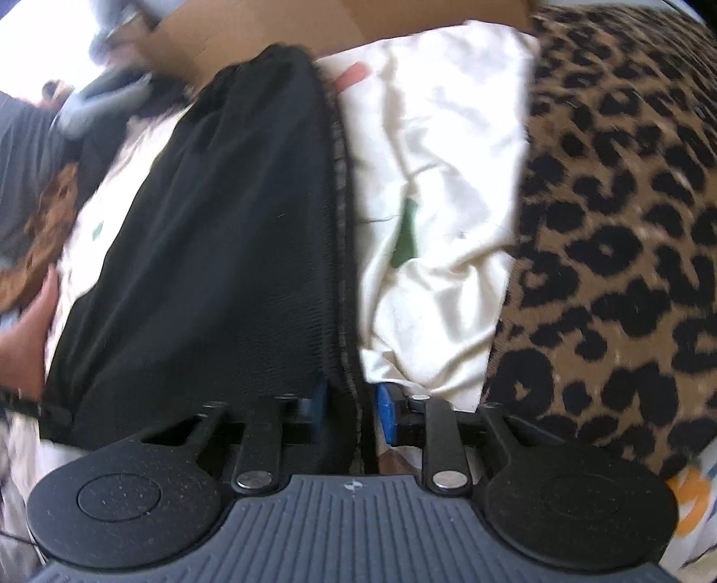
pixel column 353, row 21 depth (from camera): 13 in
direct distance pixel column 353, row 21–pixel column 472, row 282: 16 in
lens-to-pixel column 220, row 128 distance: 10 in
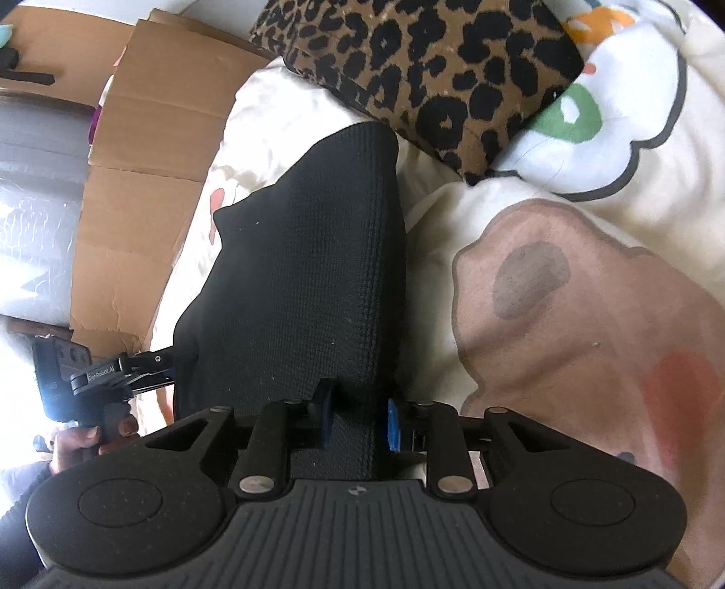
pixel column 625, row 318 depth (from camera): 3 in
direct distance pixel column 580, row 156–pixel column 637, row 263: 2 in
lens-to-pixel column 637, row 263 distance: 3 in
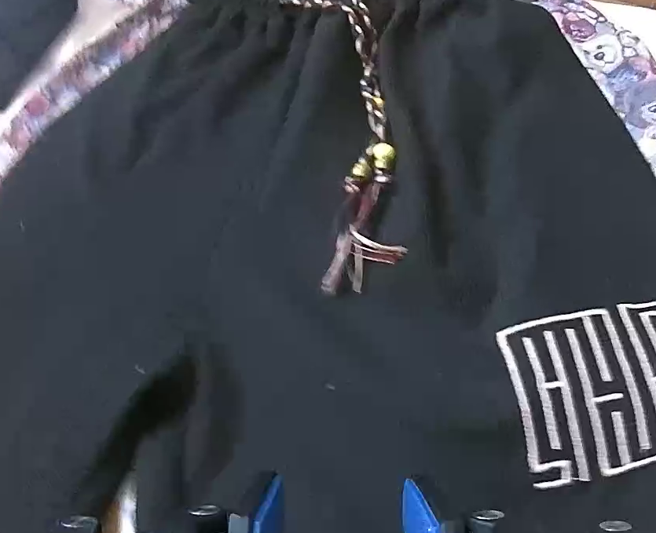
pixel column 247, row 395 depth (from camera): 10 in
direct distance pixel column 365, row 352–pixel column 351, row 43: 9 in
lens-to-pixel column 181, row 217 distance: 13 in
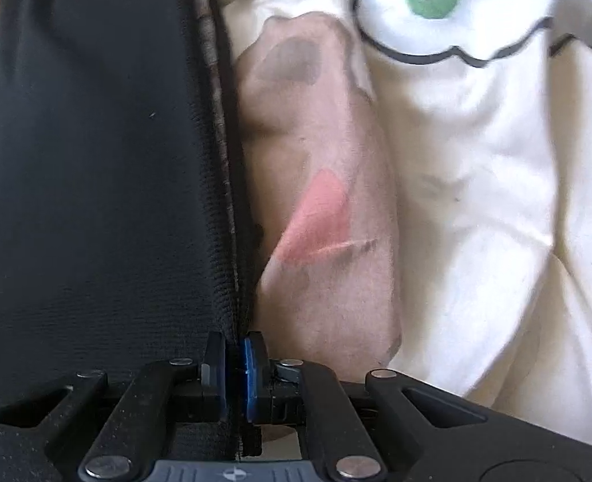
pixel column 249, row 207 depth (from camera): 7 in
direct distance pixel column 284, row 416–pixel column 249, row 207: 4 in
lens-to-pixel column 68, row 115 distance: 9 in
